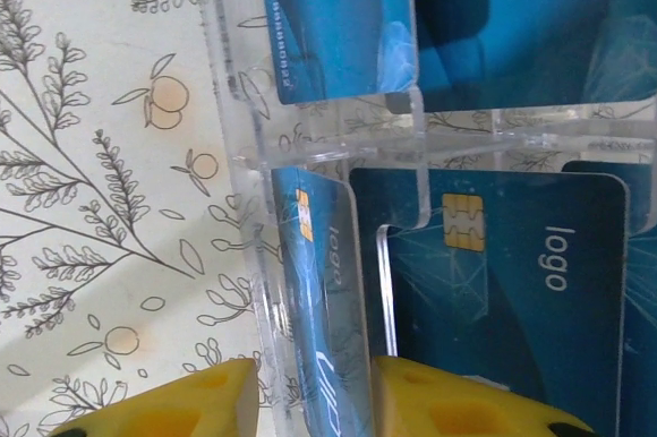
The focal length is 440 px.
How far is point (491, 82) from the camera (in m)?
0.08
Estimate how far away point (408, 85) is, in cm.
7.4
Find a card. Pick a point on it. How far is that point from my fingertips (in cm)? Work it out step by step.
Where the fingertips would meet: at (315, 378), depth: about 9.3 cm
Card: at (506, 286), depth: about 8.1 cm
Ahead = object depth - fingertip depth = 8.1 - 9.3 = -1.2 cm
Right of the fingertips: about 3.5 cm
Down from the fingertips: about -2.1 cm
Total distance = sqrt(ahead^2 + right^2 + down^2) = sqrt((-1.2)^2 + 3.5^2 + (-2.1)^2) = 4.3 cm
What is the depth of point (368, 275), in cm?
9.6
